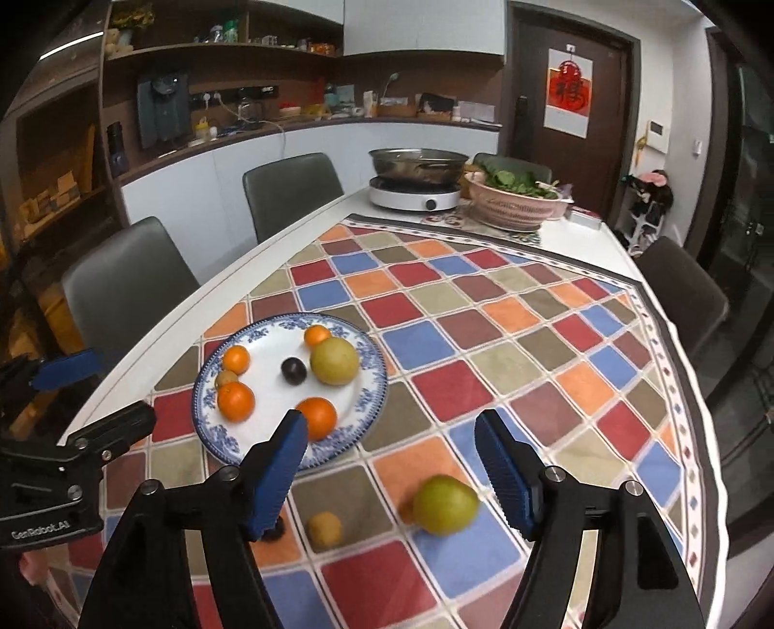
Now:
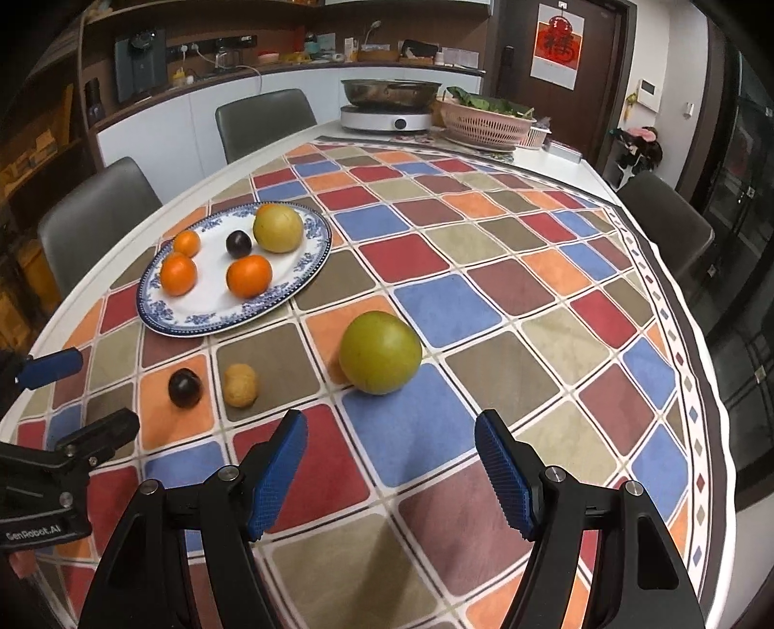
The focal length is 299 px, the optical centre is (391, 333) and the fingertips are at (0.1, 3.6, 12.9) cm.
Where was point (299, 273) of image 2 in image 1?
[362, 414]
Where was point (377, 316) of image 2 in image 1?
[446, 484]
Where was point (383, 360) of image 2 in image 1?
[451, 516]
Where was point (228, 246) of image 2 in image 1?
[283, 372]
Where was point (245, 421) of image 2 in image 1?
[330, 554]
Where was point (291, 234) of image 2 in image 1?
[350, 372]
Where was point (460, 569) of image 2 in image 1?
out of view
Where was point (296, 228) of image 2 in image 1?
[354, 366]
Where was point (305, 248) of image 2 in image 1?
[362, 383]
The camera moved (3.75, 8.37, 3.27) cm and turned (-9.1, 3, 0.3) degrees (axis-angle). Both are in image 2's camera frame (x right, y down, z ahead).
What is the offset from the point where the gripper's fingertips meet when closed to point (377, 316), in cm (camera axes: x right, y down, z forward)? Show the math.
Same point in image 1: (446, 484)
Lens distortion: too large to triangulate
Estimated depth ≈ 17.0 cm
Right of the camera = (x - centre x) × depth / focal length = (377 - 391) × 17.0 / 299 = -0.8 cm
Down from the camera = (y - centre y) × depth / focal length = (316 - 333) × 17.0 / 299 = -1.0 cm
From the fingertips = (right, down, depth) - fingertips = (-0.8, -1.0, 17.0) - (0.1, 3.6, 12.9) = (-0.9, -4.6, 4.1) cm
Between the fingers? no
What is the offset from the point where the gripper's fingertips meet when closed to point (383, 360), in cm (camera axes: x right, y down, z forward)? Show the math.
Same point in image 1: (451, 516)
Lens distortion: too large to triangulate
Estimated depth ≈ 16.0 cm
Right of the camera = (x - centre x) × depth / focal length = (383 - 391) × 16.0 / 299 = -0.4 cm
Down from the camera = (y - centre y) × depth / focal length = (360 - 333) × 16.0 / 299 = 1.4 cm
From the fingertips = (right, down, depth) - fingertips = (-0.4, 1.4, 16.0) - (0.1, 3.6, 12.9) = (-0.5, -2.2, 3.1) cm
Between the fingers? no
